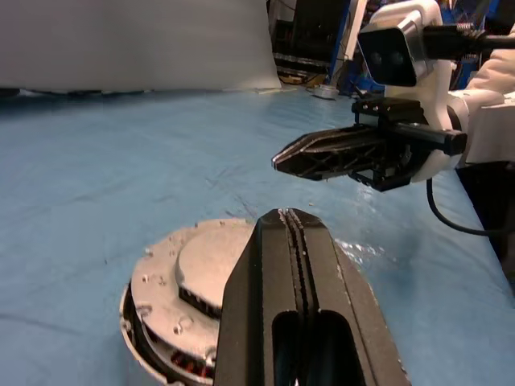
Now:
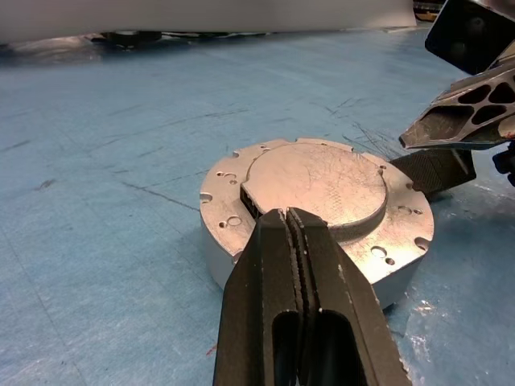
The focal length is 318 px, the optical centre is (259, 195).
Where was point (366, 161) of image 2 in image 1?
hidden
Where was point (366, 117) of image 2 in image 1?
[245, 187]
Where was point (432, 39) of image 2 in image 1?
moved
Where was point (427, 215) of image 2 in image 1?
hidden
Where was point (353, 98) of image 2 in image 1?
[232, 166]
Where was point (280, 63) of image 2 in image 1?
[158, 127]
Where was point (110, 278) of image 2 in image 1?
out of view
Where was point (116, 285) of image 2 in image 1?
out of view
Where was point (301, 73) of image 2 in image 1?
[180, 139]
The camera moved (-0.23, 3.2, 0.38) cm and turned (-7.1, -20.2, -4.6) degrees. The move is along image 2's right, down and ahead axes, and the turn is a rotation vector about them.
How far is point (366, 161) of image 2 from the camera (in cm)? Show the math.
In image 1: hidden, so can't triangulate
Depth ≈ 14.3 cm
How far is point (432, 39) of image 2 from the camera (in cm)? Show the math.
In image 1: it moved, so can't triangulate
Depth ≈ 18.3 cm
